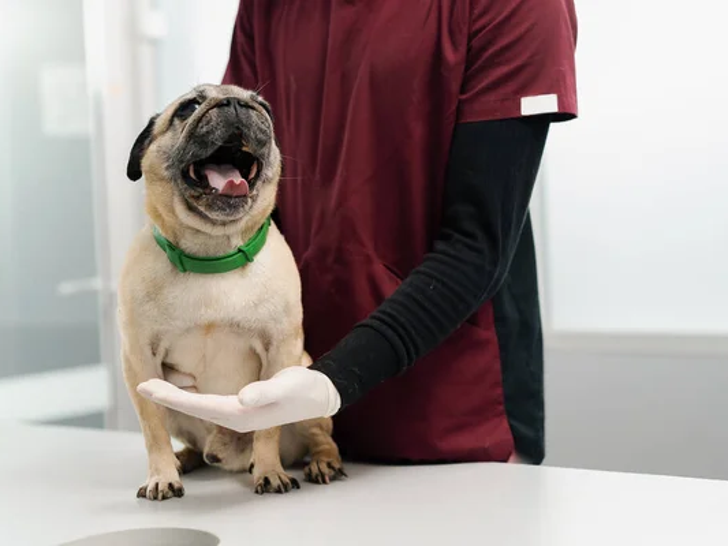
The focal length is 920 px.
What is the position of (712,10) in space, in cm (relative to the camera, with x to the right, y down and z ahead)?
(85, -64, 227)

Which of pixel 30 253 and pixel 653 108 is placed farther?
pixel 30 253

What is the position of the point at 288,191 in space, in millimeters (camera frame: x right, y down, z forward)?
(-107, -115, 1310)

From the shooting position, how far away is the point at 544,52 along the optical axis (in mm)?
1098

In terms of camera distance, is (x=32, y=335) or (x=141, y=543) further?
(x=32, y=335)

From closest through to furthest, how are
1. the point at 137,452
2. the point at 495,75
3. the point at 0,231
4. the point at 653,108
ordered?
the point at 495,75
the point at 137,452
the point at 653,108
the point at 0,231

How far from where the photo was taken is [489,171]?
3.63 ft

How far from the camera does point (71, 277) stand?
3.29 meters

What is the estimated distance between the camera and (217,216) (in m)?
1.02

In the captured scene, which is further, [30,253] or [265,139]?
[30,253]

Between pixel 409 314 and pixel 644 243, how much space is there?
5.06ft

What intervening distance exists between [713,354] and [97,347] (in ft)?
6.90

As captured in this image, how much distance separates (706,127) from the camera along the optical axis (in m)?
2.30

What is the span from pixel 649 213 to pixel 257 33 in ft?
4.69

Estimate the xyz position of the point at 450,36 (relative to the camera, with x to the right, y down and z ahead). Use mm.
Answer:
(107, -295, 1152)

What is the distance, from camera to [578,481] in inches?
40.3

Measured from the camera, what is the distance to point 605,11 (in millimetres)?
2442

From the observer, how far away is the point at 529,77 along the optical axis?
109cm

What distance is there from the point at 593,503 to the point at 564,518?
7 centimetres

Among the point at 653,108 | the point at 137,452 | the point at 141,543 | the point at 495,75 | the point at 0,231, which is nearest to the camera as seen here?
the point at 141,543

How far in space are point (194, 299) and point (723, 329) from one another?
1.67 m

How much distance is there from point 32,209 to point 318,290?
2289 millimetres

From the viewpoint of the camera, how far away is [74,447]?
4.61 feet
